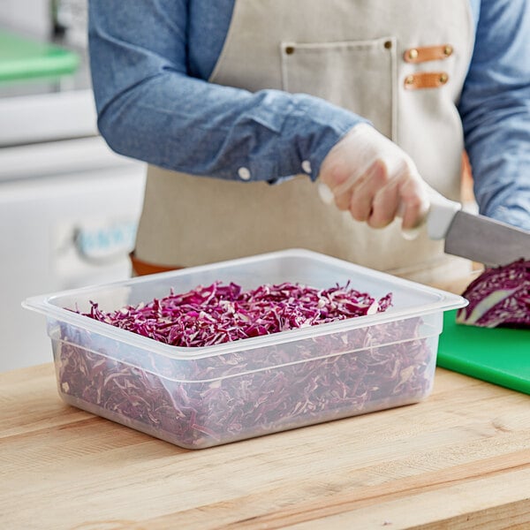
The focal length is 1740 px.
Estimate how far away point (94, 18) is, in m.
1.914
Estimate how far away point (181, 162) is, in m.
1.915
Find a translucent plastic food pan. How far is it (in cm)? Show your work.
Position in the image: (246, 366)
Endpoints: (56, 366), (437, 344)
Size in pixels = √((437 − 56)² + (366 − 344)²) = 382 px
Physical size ≈ 34.8 cm
Depth = focal length × physical size / size in pixels = 1740 × 34.8 / 382 = 158.5 cm
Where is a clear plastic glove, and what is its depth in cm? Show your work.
Position in the image: (374, 180)
Endpoints: (330, 150), (425, 215)
Size in pixels = √((425 − 330)² + (215 − 150)²) = 115 px
Physical size ≈ 11.8 cm
Depth = focal length × physical size / size in pixels = 1740 × 11.8 / 115 = 178.5 cm
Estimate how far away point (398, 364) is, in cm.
162.0
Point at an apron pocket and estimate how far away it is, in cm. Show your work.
Position in the image: (347, 77)
Endpoints: (281, 51), (396, 94)
Size in pixels = √((396 − 281)² + (94 − 51)²) = 123 px
Physical size ≈ 14.1 cm
Depth = focal length × physical size / size in pixels = 1740 × 14.1 / 123 = 199.5 cm
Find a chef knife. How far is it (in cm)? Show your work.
Position in the image: (467, 232)
Endpoints: (319, 185), (529, 252)
Size in pixels = √((529 − 319)² + (252 − 185)²) = 220 px
Physical size ≈ 23.0 cm
Depth = focal length × physical size / size in pixels = 1740 × 23.0 / 220 = 181.9 cm
